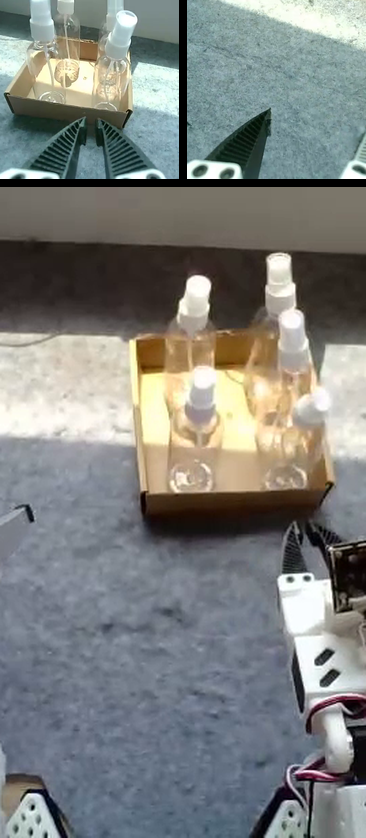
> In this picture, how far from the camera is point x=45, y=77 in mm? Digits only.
189
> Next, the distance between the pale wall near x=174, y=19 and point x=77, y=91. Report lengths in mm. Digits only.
289
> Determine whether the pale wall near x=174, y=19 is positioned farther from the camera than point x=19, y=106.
yes
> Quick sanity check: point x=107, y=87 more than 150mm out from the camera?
yes
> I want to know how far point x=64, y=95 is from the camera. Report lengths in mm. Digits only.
235
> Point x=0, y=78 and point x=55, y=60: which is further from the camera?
point x=0, y=78
